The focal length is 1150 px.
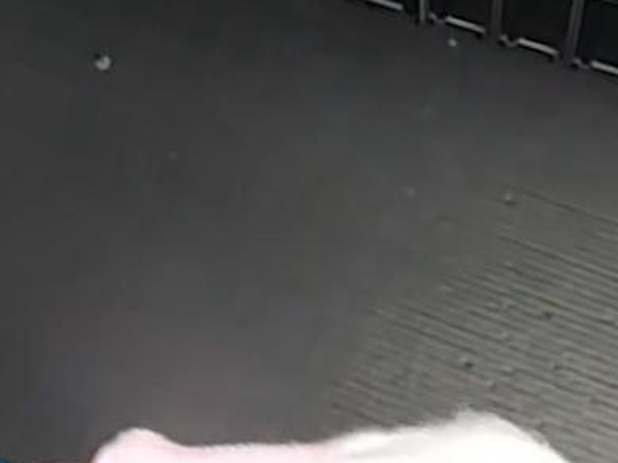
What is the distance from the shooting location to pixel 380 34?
455mm

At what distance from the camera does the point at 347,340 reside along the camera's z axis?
401mm

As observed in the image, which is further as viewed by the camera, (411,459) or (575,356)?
(575,356)

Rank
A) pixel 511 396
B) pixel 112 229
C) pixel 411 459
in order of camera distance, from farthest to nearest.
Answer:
pixel 112 229 → pixel 511 396 → pixel 411 459

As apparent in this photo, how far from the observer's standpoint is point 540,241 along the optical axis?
412mm

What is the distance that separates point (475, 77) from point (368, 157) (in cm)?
5.5

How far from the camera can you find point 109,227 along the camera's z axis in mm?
429

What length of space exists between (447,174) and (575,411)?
0.325 ft

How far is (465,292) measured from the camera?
0.41 metres

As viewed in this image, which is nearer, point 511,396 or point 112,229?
point 511,396

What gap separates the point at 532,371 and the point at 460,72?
4.87 inches

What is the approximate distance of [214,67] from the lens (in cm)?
45.4

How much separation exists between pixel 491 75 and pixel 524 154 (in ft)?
0.12

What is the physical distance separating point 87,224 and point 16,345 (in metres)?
0.05

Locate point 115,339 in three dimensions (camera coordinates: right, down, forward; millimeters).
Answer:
(-66, 37, 407)

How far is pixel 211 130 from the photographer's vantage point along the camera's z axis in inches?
17.42

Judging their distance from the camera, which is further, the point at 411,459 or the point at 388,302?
the point at 388,302

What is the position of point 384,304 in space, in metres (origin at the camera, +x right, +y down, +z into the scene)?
(0.026, 0.025, 0.405)

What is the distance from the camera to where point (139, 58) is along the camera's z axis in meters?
0.46

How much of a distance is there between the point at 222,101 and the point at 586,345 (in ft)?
0.55

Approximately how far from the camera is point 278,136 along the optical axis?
0.44m

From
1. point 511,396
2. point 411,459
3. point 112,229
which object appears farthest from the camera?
point 112,229

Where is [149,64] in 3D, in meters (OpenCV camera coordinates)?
(-0.062, -0.066, 0.458)
